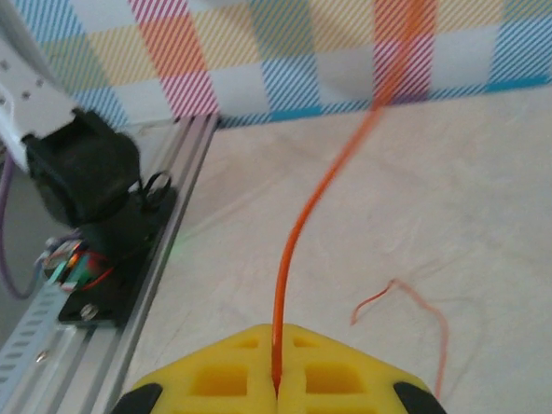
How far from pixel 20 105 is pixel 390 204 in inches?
13.80

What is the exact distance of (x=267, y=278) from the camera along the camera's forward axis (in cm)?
34.3

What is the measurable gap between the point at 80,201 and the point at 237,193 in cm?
18.9

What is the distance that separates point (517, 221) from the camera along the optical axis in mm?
341

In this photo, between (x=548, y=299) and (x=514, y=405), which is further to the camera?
(x=548, y=299)

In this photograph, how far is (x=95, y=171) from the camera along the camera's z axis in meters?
0.303

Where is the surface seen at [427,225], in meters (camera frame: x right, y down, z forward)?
(0.147, 0.018, 0.357)

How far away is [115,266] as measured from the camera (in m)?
0.369

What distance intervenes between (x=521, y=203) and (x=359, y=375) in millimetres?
366

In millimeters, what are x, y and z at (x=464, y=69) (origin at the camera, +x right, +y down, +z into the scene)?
(290, -212, 563)

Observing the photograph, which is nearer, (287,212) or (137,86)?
(287,212)

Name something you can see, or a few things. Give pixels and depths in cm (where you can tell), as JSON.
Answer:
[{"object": "loose red-orange strand", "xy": [428, 307]}, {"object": "beige marbled tabletop", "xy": [499, 196], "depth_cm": 36.9}, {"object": "thin red-orange cable", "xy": [289, 252]}]

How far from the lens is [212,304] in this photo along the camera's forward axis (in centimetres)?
33.1

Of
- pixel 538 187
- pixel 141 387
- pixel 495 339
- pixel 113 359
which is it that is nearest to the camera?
pixel 141 387

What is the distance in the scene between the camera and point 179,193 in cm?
46.9

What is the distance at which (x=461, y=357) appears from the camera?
25.8cm

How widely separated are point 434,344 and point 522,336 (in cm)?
6.1

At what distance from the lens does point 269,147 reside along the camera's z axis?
20.34 inches
